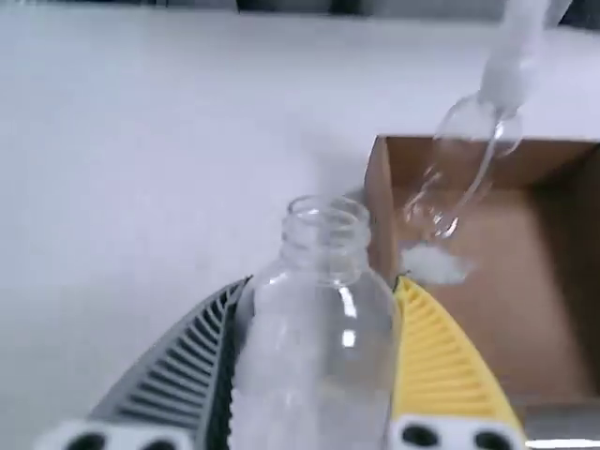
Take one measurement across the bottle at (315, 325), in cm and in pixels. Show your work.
Actual span ≈ 3.8 cm
Edge pixels: (249, 321), (398, 331)
Apparent span = √((398 − 249)² + (331 − 321)²) = 149 px
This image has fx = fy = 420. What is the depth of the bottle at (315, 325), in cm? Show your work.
Distance from the camera = focal length × actual span / apparent span = 420 × 3.8 / 149 = 10.7 cm
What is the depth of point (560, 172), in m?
0.31
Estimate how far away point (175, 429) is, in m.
0.07
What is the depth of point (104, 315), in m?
0.26
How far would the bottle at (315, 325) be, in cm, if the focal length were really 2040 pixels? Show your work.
Distance from the camera = focal length × actual span / apparent span = 2040 × 3.8 / 149 = 52.0 cm
